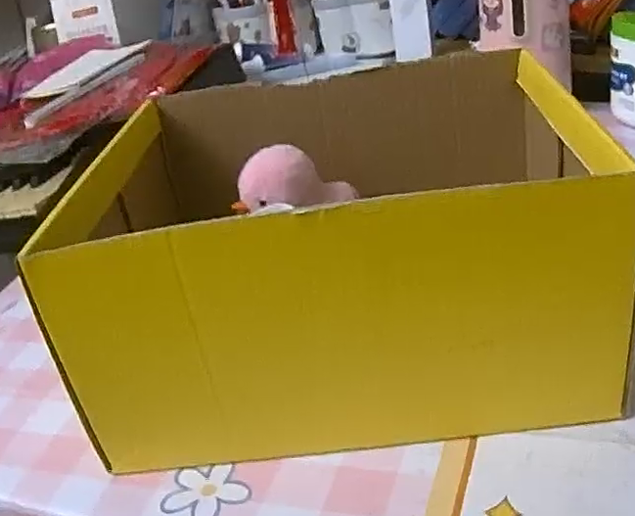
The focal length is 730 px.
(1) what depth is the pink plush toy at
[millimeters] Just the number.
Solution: 404
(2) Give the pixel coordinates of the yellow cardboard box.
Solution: (355, 317)
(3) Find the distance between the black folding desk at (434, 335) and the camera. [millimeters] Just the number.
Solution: No black folding desk visible
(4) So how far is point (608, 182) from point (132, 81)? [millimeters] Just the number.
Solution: 631
